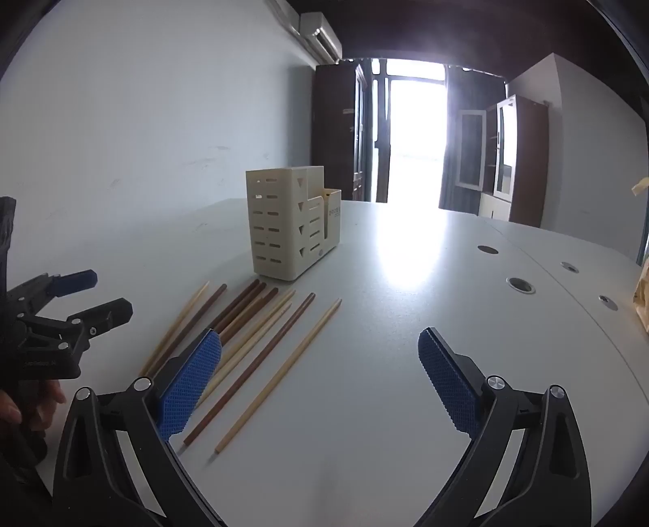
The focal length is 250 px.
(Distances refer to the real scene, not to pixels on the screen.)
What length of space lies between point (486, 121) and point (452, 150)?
603mm

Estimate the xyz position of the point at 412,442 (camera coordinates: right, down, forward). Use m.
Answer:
(0.065, 0.132, 0.143)

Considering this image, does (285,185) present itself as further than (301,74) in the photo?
No

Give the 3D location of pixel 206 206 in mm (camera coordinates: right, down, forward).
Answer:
(-547, -268, 1036)

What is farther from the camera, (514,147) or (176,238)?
(514,147)

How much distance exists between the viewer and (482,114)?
207.9cm

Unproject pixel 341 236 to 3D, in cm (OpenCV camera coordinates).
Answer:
(3.7, -6.7, 58.1)

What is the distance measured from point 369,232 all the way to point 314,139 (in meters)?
1.956

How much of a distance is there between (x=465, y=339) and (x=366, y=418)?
0.515ft

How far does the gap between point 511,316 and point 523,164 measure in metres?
2.114

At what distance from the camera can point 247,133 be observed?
1319mm

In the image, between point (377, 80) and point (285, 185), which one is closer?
point (285, 185)

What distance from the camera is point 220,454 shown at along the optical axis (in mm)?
131

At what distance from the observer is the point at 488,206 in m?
2.264

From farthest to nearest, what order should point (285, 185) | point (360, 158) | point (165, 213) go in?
point (360, 158)
point (165, 213)
point (285, 185)

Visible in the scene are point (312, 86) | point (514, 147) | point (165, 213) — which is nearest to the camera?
point (165, 213)

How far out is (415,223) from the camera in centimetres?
72.2

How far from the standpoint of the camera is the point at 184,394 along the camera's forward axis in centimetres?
7.1

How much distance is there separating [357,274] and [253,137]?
4.487 feet

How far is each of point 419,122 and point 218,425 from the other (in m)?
3.430

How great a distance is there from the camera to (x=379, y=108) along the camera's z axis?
2740 mm

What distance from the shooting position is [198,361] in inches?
3.35

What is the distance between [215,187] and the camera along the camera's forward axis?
116.6 centimetres
